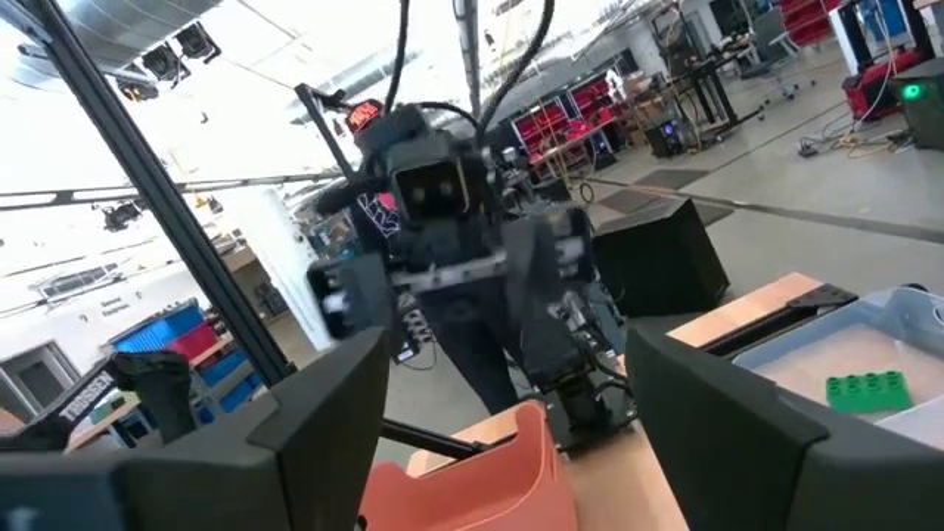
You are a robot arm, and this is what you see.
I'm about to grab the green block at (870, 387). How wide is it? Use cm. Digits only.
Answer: 3.8
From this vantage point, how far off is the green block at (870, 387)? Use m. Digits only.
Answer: 0.466
